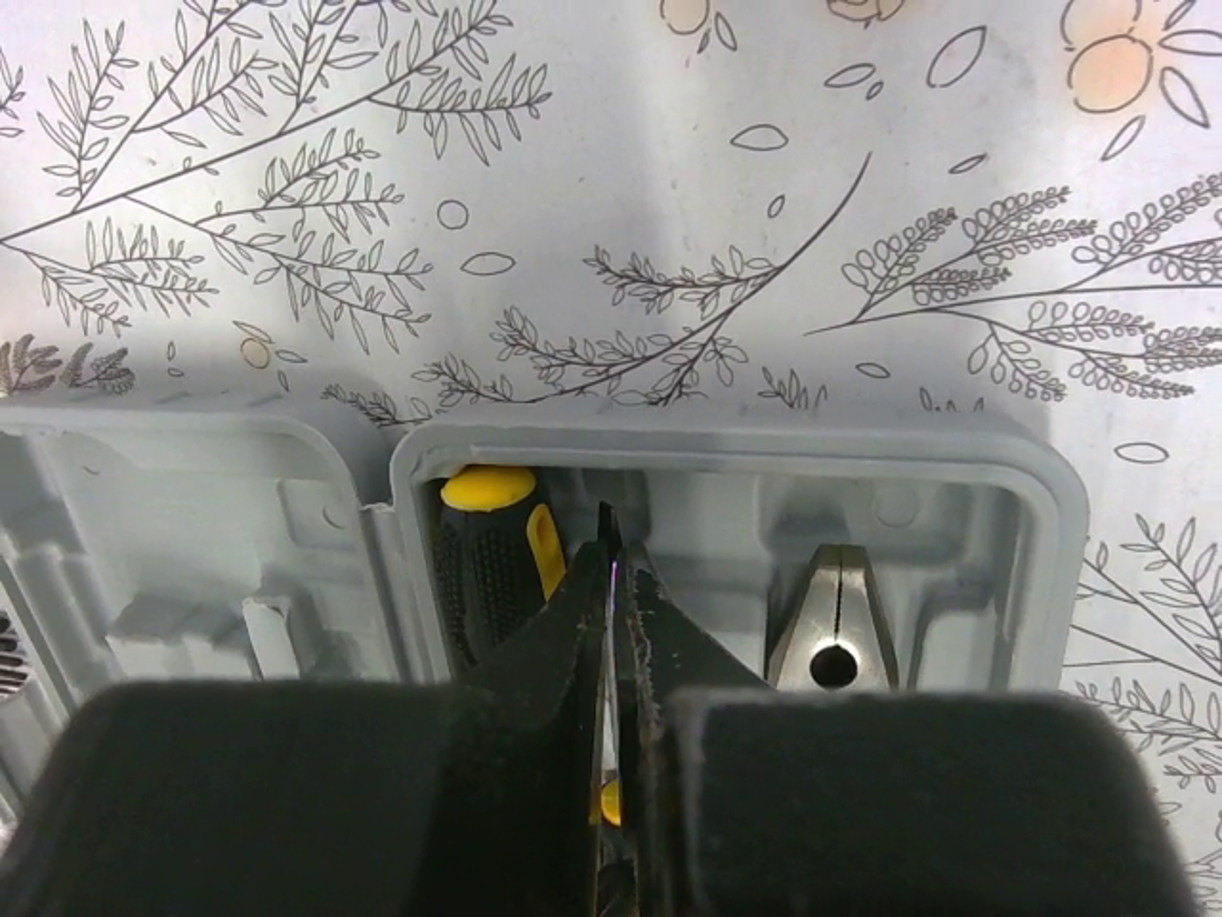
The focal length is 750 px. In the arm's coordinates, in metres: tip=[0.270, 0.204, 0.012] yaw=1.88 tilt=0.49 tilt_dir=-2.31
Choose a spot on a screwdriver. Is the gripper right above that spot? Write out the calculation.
Screwdriver: at (499, 554)
Spot straight below the gripper: (625, 538)
Gap right in the image ~ -0.021 m
Gap up in the image ~ 0.004 m
Image right, in the arm's axes = (cos(yaw), sin(yaw)) = (cos(1.88), sin(1.88)) = (-0.304, 0.953)
Image up, in the arm's axes = (-sin(yaw), cos(yaw)) = (-0.953, -0.304)
Move = gap right * image right + gap up * image up = -0.021 * (-0.304, 0.953) + 0.004 * (-0.953, -0.304) = (0.003, -0.021) m
Target = tip + move = (0.270, 0.204) + (0.003, -0.021) = (0.273, 0.183) m
Distance to move = sqrt(0.003**2 + (-0.021)**2) = 0.021 m
Lined up (within 0.02 m)? 0.021 >= 0.02, so no
